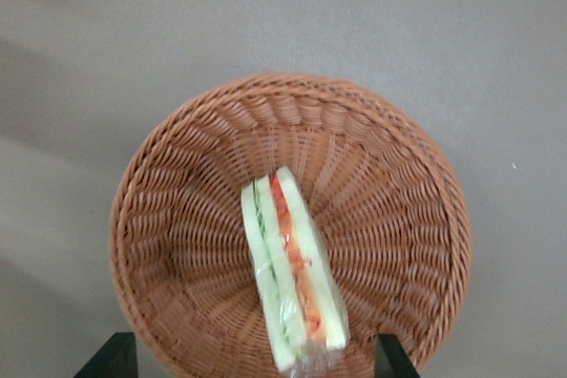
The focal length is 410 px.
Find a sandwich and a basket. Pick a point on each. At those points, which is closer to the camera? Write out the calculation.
Sandwich: pixel (292, 268), depth ≈ 29.0 cm
Basket: pixel (183, 268), depth ≈ 38.0 cm
Compare the depths: 29.0 < 38.0
Closer: sandwich
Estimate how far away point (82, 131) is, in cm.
36.6
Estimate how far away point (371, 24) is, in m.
0.335
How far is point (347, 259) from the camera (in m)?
0.364
